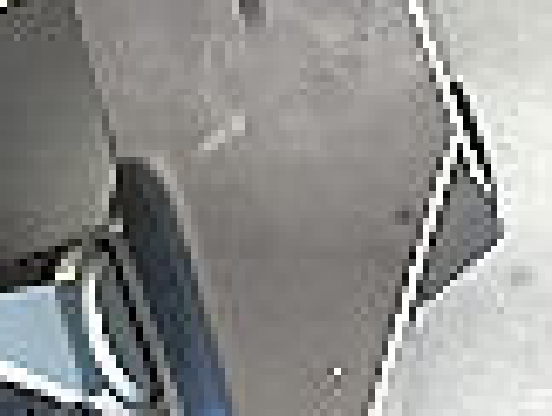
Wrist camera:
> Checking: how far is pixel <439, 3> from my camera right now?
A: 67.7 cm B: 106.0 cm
A
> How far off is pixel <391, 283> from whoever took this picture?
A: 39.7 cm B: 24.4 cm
A
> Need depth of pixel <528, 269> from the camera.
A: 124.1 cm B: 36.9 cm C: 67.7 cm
C
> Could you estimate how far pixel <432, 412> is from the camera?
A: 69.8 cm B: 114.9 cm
A
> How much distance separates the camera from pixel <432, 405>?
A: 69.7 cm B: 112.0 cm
A
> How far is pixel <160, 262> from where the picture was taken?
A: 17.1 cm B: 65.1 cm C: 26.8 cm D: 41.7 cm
D
